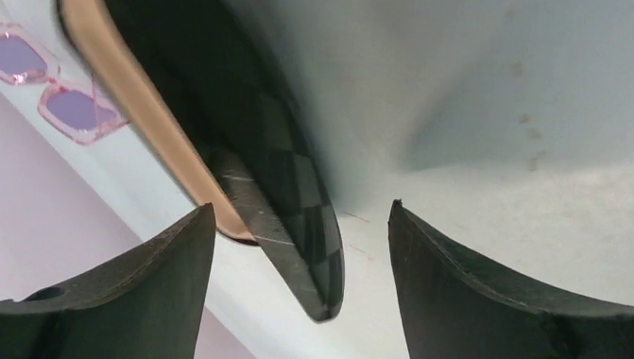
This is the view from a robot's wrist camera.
Estimate depth: the surface at (220, 30). (Unit: centimeters) Roughly is fine.
Answer:
13 centimetres
What's the length of the vector from the surface at (137, 285) to the surface at (552, 211), in centimeters? Roughly is fine.
Answer:
12 centimetres
is the camera less than 3.4 centimetres away from the surface at (137, 285)
Answer:
no
Distance of the surface at (97, 296) from the lens, in centimeters? Roughly is fine.
Answer:
7 centimetres
From this vantage point, how far off is the surface at (552, 211), in centimeters? Roughly is fine.
Answer:
13 centimetres
